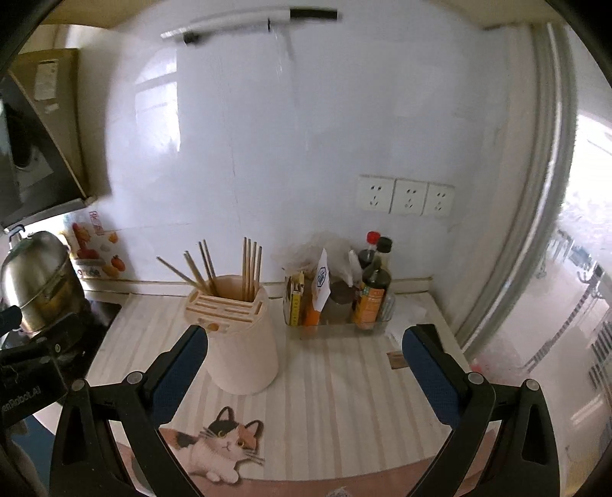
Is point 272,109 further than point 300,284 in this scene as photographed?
No

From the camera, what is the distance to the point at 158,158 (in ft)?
1.385

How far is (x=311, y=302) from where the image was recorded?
1.663 feet

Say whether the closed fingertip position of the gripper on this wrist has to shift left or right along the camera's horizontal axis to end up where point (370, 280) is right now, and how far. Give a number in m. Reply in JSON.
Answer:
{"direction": "right", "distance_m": 0.133}

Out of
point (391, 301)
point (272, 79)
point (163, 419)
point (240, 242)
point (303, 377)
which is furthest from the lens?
point (240, 242)

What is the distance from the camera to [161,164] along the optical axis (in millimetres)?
432

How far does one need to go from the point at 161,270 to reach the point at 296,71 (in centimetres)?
62.1

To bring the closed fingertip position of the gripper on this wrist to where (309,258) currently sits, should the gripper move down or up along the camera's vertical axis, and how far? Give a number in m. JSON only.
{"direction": "up", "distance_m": 0.040}

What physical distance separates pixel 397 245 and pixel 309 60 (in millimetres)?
493

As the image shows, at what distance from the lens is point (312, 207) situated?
20.54 inches

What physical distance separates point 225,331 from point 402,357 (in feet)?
1.340

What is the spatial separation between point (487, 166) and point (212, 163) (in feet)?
2.156

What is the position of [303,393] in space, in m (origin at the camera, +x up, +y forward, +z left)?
(-0.272, 0.428, 0.004)

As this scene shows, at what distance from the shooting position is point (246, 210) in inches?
20.32

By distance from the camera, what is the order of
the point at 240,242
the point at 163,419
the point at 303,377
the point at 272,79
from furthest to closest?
the point at 240,242 > the point at 303,377 > the point at 272,79 > the point at 163,419

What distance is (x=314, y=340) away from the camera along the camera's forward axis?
0.542 metres

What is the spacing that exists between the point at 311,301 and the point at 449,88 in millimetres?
592

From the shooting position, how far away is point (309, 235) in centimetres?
56.2

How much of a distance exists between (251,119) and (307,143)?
0.124m

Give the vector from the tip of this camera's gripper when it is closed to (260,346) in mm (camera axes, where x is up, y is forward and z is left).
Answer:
(-106, 235, 75)

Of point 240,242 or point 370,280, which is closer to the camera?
point 370,280

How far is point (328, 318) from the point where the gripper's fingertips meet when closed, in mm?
400

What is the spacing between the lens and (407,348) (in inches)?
4.15

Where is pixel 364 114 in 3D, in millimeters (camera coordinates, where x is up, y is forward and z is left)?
(293, 403, -119)

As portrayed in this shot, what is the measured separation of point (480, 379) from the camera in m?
0.062

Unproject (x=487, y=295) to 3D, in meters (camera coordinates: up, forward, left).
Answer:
(-0.098, 0.501, -0.501)

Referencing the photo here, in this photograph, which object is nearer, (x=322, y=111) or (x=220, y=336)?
(x=220, y=336)
